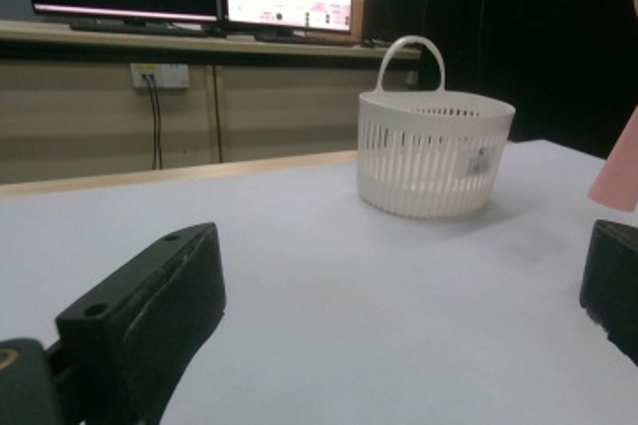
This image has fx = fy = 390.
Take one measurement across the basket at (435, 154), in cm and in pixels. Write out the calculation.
True span ≈ 13.8 cm
Opposite edges: (361, 110), (501, 155)
Apparent span = √((501 − 361)² + (155 − 110)²) = 147 px
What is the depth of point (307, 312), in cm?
23.7
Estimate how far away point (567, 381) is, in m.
0.207
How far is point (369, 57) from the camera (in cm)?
135.9
